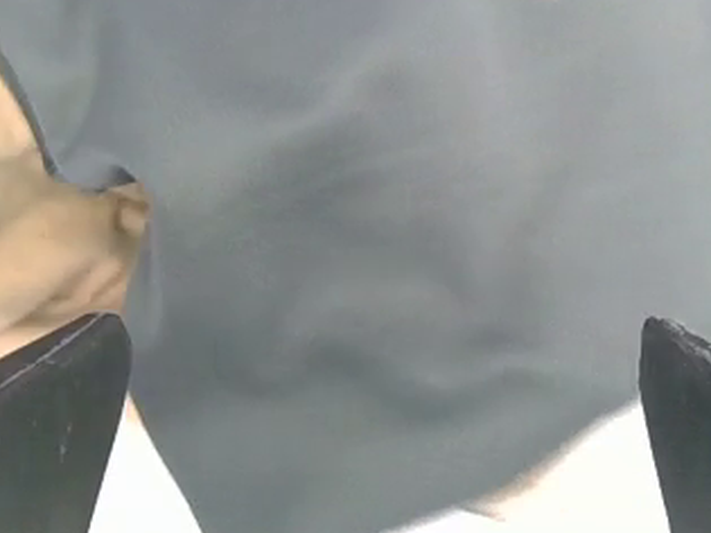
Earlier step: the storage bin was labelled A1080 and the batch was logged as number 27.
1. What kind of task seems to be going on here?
Handling cloth
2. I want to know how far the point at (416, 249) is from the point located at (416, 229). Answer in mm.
The Euclidean distance from the point at (416, 249) to the point located at (416, 229) measures 6 millimetres.
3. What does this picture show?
A close-up of rumpled grey fabric with some tan fabric at the left, on a white surface between two dark gripper fingers.
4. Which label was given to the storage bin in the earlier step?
A1080
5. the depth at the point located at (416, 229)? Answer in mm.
The camera sees the point located at (416, 229) at a depth of 248 millimetres.
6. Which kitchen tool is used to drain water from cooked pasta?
A colander
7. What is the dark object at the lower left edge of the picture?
A gripper finger
